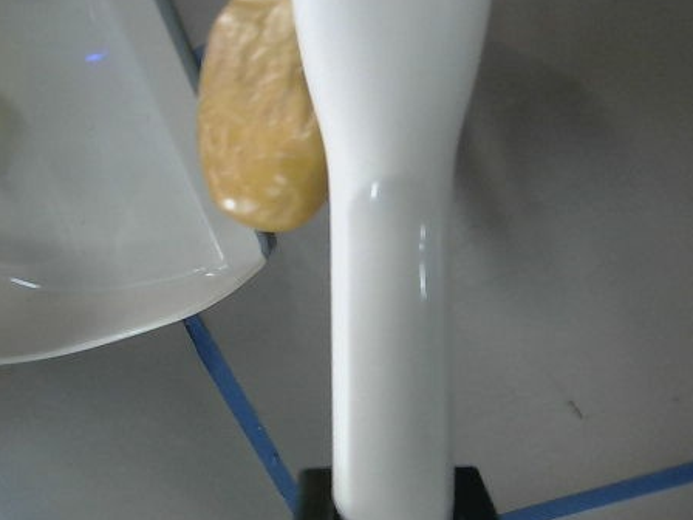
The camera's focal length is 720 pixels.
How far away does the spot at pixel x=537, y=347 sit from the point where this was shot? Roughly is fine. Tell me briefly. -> From the viewpoint of this photo, the spot at pixel x=537, y=347 is 29 centimetres away.
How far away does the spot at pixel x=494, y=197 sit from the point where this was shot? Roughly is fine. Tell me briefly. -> From the viewpoint of this photo, the spot at pixel x=494, y=197 is 27 centimetres away.
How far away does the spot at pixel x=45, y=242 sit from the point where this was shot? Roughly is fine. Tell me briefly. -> From the viewpoint of this photo, the spot at pixel x=45, y=242 is 32 centimetres away.
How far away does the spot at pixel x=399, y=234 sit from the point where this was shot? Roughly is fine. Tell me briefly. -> From the viewpoint of this photo, the spot at pixel x=399, y=234 is 13 centimetres away.
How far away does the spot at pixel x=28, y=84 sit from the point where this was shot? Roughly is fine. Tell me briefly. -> From the viewpoint of this photo, the spot at pixel x=28, y=84 is 29 centimetres away.
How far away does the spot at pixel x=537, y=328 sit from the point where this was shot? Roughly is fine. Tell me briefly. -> From the viewpoint of this photo, the spot at pixel x=537, y=328 is 29 centimetres away.
